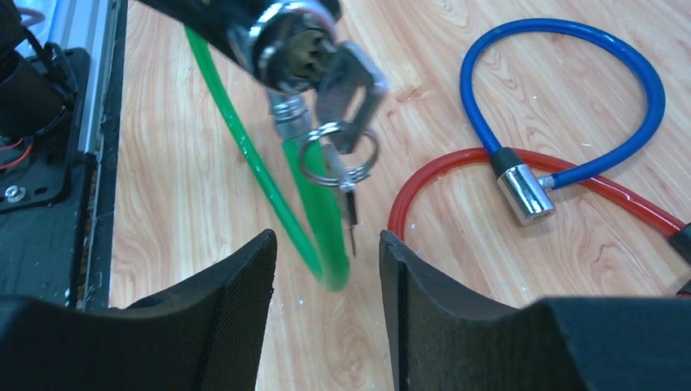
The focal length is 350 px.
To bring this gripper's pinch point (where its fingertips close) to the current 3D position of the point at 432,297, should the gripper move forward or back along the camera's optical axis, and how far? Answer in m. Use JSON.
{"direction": "back", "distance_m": 0.073}

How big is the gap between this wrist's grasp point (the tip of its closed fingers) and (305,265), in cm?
12.2

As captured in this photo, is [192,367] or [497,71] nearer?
[192,367]

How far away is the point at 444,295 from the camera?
0.080 metres

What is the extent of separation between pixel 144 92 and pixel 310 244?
0.828 feet

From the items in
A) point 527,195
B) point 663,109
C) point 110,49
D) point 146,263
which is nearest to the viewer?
point 527,195

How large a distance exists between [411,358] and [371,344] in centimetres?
16.9

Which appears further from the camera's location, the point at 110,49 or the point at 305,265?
the point at 110,49

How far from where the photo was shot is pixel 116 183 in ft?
1.014

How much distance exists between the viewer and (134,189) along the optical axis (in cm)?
30.5

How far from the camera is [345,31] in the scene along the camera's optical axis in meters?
0.394

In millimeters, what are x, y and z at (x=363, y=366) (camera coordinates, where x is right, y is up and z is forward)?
(14, -113, 229)

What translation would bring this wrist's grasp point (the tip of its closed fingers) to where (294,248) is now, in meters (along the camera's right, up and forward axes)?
(-0.031, -0.022, 0.120)

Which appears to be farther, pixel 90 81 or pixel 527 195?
pixel 90 81

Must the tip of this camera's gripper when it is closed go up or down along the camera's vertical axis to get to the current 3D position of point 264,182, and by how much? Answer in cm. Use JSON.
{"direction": "up", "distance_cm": 2.8}

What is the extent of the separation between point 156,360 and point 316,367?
0.646 feet

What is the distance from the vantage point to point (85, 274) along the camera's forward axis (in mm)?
277

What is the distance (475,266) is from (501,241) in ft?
0.098

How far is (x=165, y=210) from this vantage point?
11.55 inches

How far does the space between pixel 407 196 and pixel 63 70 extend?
36.8 cm

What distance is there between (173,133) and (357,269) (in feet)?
0.722

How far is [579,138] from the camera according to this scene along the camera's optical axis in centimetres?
30.8

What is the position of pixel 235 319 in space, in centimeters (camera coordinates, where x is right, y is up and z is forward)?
(-2.7, -3.2, 8.9)

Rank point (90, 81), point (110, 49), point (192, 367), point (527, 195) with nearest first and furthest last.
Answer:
point (192, 367) → point (527, 195) → point (90, 81) → point (110, 49)

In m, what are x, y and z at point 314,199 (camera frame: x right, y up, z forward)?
(-0.009, -0.002, 0.116)

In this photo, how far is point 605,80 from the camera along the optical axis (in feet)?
1.113

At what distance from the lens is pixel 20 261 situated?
0.274 m
